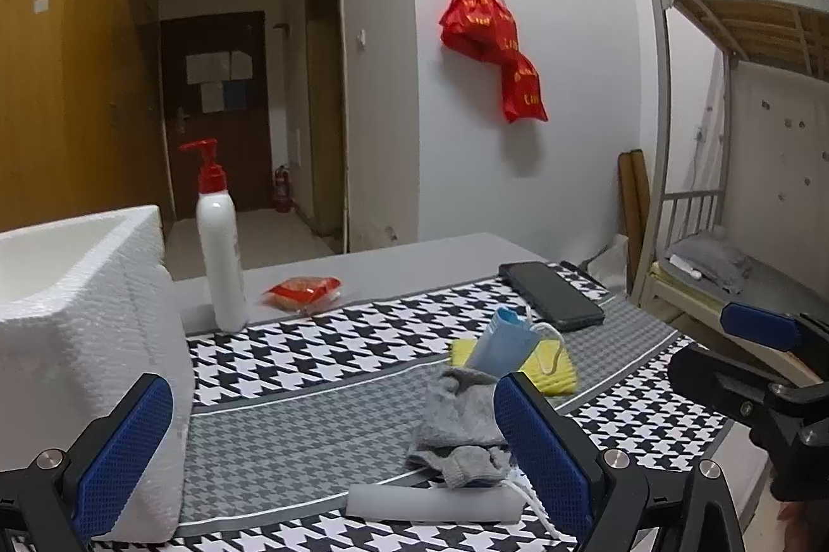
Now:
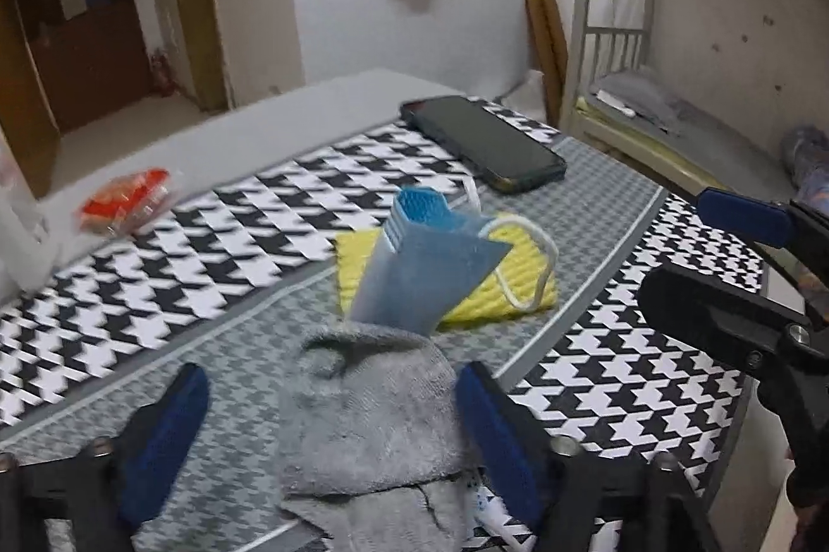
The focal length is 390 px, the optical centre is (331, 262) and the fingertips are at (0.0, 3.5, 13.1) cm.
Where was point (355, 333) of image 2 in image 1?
[466, 371]
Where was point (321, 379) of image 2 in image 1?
[447, 391]
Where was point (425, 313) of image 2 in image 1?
[500, 368]
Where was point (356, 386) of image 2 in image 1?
[462, 399]
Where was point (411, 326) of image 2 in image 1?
[493, 374]
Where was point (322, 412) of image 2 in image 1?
[446, 405]
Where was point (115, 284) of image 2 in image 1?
[300, 342]
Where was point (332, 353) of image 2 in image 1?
[454, 379]
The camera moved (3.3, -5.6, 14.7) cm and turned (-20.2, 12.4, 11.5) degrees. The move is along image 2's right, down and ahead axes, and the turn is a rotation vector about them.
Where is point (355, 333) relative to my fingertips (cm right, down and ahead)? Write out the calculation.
Same point in image 1: (466, 371)
Lens distortion: too large to triangulate
Depth by eye ≈ 12.7 cm
Right of the camera = (x − centre x) × depth ÷ focal length = (355 − 331) × 12.7 ÷ 390 = 0.8 cm
Down from the camera = (y − centre y) × depth ÷ focal length = (333 − 262) × 12.7 ÷ 390 = 2.3 cm
Offset = (right, down, depth) − fingertips = (0.8, 2.3, 12.7) − (0.0, 3.5, 13.1) = (0.8, -1.2, -0.4) cm
If I closed now, would that point be between the fingertips? maybe
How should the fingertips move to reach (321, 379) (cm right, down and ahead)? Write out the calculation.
Same point in image 1: (447, 391)
Lens distortion: small
Corrected for the turn = (447, 391) rotated by (20.2, -12.4, -11.5) degrees = (364, 232)
Parallax in y = 232 − 379 = -147 px
Pixels from centre = 232 − 262 = -30 px
Depth = (focal length × move down − pixels from centre × move ahead) ÷ parallax = (390 × (-5.6) − (-30) × 14.7) ÷ (-147) = (-2184 − (-441)) ÷ (-147) = -1743 ÷ (-147) = 11.9 cm
Right of the camera ≈ -0.3 cm
Down from the camera ≈ 3.7 cm
Offset = (right, down, depth) − fingertips = (-0.3, 3.7, 11.9) − (0.0, 3.5, 13.1) = (-0.3, 0.2, -1.2) cm
If I closed now, would that point be between the fingertips? yes
